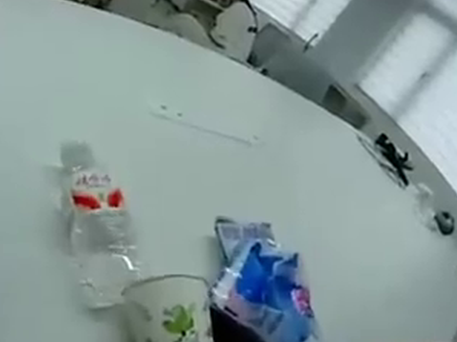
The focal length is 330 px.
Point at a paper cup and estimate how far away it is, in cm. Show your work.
Location: (166, 307)
Endpoints: (132, 336), (211, 323)
Size in pixels = sqrt((211 - 132)^2 + (336 - 323)^2) = 80 px
Actual size ≈ 6.1 cm
Distance from the camera = focal length * actual size / size in pixels = 330 * 6.1 / 80 = 25.2 cm
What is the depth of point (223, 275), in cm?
31.9
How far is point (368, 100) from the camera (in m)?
2.63
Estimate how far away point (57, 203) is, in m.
0.32
